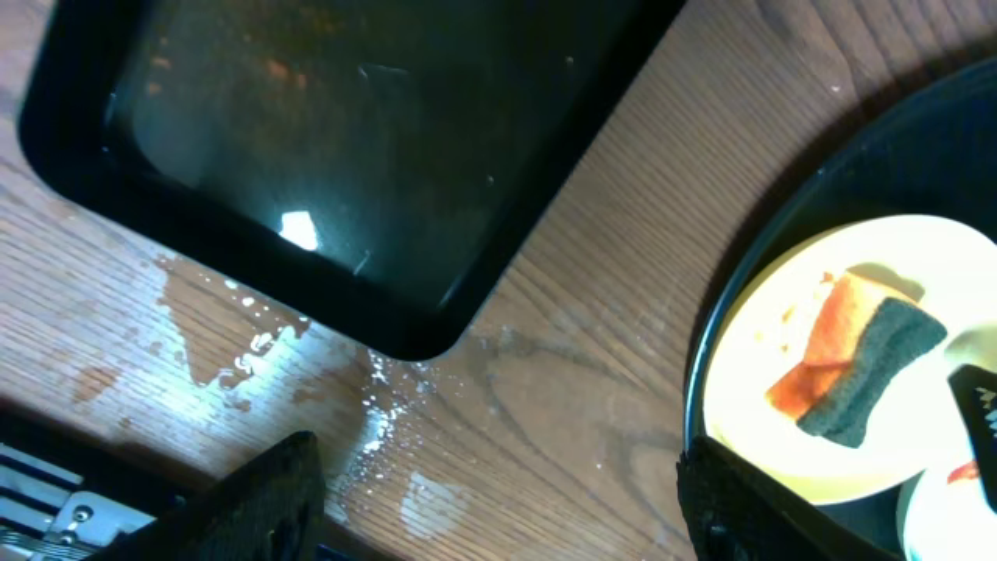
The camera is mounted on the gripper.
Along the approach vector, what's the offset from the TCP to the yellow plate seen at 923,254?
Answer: 7 in
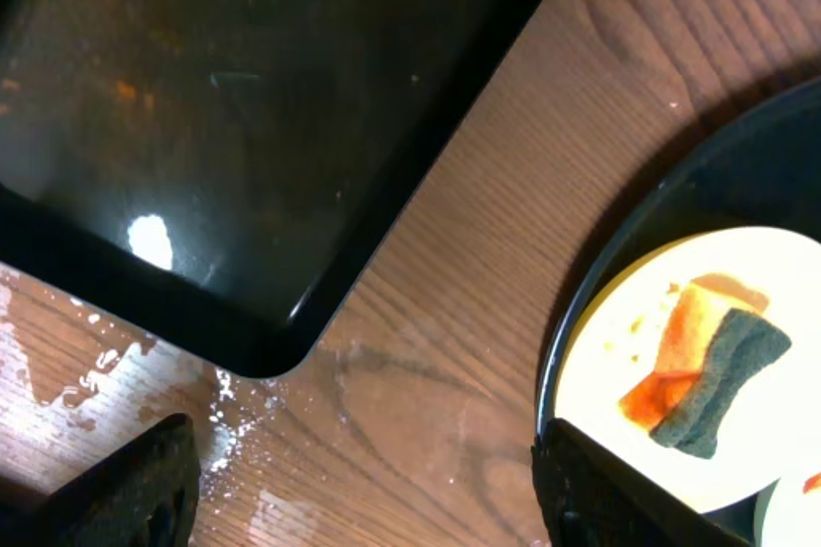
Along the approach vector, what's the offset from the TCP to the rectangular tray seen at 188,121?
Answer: 7 in
